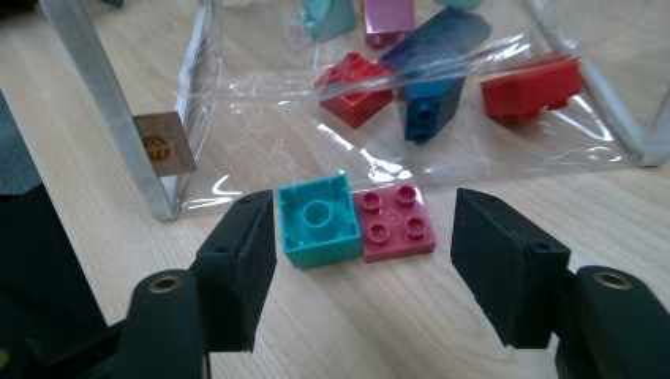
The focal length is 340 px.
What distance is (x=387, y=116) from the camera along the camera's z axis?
0.649ft

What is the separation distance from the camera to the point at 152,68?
0.249 meters

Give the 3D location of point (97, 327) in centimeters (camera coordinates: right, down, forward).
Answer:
(-16.3, 9.5, 23.5)

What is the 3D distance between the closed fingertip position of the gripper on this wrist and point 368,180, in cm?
6.6

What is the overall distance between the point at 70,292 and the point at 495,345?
27.6 centimetres

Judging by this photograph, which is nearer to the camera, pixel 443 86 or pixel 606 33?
pixel 443 86

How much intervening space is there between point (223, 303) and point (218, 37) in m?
0.244

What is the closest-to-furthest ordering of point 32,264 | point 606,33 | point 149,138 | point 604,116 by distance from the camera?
point 149,138 → point 604,116 → point 606,33 → point 32,264

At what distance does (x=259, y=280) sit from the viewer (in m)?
0.084

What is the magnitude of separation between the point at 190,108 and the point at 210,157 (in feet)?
0.148

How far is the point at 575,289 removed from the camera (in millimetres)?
65

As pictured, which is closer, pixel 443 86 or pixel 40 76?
pixel 443 86

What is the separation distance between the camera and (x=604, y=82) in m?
0.184

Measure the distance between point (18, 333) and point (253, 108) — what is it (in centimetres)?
20.7

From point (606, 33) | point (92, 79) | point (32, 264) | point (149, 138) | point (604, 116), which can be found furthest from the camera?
point (32, 264)

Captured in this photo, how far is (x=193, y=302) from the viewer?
0.198 feet

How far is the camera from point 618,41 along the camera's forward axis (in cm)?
20.9

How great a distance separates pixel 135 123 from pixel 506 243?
145mm

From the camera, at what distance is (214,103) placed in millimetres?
220

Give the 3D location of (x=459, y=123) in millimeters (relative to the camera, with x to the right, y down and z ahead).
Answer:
(69, -36, 189)

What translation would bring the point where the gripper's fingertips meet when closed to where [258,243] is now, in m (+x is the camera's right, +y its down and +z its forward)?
(-0.027, 0.006, -0.031)

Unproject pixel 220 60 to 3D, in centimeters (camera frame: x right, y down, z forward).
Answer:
(-8.1, -9.2, 24.3)

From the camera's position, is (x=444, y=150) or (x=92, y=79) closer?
(x=92, y=79)

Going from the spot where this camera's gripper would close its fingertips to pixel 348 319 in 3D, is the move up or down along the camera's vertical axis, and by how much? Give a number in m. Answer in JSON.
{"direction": "down", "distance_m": 0.048}

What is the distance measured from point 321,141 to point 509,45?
138 millimetres

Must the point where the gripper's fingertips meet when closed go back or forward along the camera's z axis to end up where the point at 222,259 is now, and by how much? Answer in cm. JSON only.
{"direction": "back", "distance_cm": 4.4}

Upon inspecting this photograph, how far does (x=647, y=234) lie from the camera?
146mm
